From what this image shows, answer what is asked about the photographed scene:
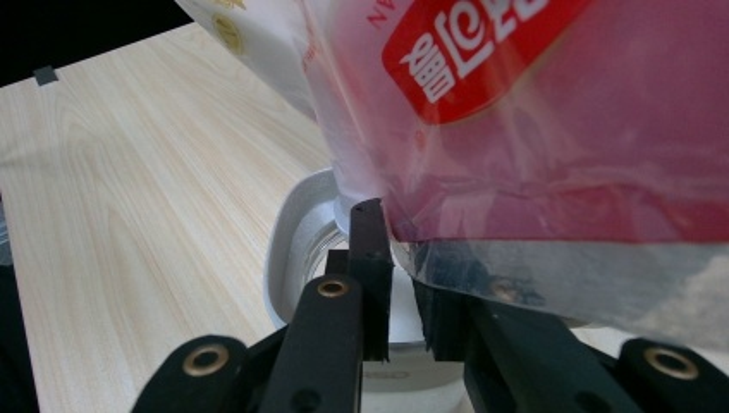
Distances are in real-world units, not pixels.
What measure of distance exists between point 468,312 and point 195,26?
58.6 cm

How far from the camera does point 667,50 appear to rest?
3.6cm

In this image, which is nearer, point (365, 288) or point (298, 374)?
point (298, 374)

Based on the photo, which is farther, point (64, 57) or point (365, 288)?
point (64, 57)

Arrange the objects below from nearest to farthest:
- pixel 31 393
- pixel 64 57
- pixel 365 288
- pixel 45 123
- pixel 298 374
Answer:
pixel 298 374, pixel 365 288, pixel 31 393, pixel 45 123, pixel 64 57

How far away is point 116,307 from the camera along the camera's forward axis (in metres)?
0.23

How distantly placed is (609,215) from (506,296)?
0.02 meters

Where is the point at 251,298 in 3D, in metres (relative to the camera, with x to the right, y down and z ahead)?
(-0.069, 0.057, 0.231)

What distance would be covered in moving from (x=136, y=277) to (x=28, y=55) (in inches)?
27.30

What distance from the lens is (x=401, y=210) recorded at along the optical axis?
8.8 centimetres

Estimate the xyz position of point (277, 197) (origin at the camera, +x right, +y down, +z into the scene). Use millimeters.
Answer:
(-66, -7, 286)

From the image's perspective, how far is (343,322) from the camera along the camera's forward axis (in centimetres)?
6.2

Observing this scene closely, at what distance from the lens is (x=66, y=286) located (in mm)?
246

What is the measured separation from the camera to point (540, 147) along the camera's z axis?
0.05 meters

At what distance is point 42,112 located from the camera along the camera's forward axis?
39.7 cm

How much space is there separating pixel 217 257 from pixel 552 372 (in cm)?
23.6

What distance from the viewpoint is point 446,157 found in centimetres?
6.8

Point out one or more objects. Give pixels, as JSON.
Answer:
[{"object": "film", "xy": [532, 110]}]
